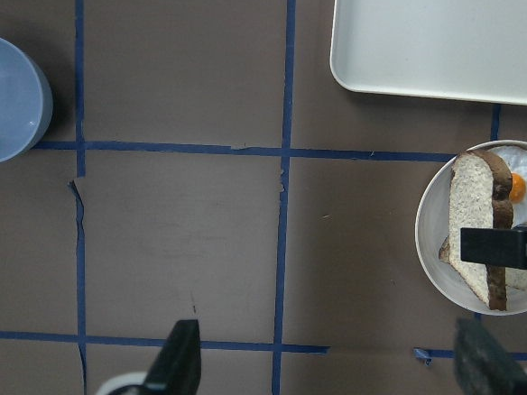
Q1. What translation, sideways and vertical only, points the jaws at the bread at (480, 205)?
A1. 17.5 centimeters right / 0.3 centimeters up

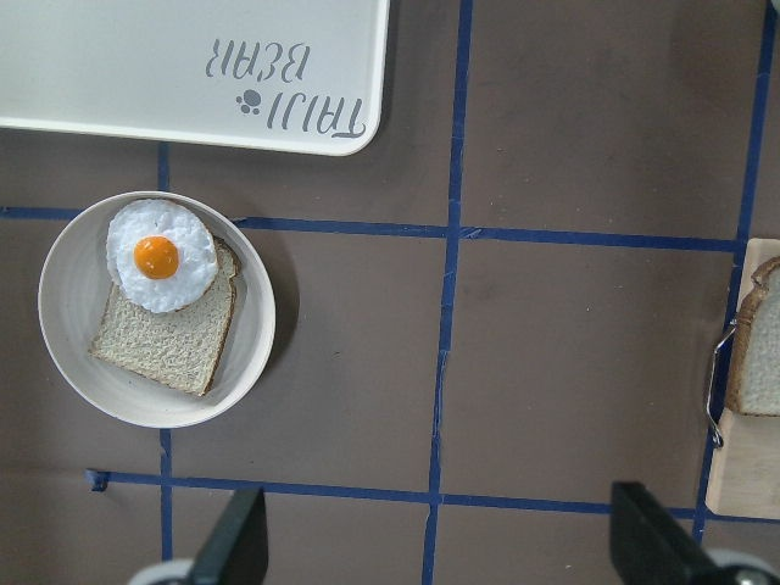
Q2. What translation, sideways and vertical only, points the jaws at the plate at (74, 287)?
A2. 28.2 centimeters left / 2.7 centimeters up

